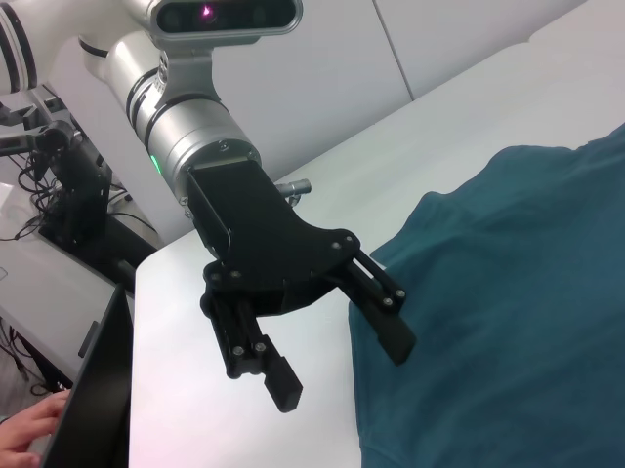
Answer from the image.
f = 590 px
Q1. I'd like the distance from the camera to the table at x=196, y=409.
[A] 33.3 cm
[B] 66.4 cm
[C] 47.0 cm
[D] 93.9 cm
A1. C

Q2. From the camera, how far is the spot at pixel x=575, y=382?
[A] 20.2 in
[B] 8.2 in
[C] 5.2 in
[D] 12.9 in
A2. D

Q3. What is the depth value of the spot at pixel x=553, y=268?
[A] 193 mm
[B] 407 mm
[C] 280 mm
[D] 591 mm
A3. B

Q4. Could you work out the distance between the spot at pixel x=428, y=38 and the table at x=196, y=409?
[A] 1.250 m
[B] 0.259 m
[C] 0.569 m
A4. C

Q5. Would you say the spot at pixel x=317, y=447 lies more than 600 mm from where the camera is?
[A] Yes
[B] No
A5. B

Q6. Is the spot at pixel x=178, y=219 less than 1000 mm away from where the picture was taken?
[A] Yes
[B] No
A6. A

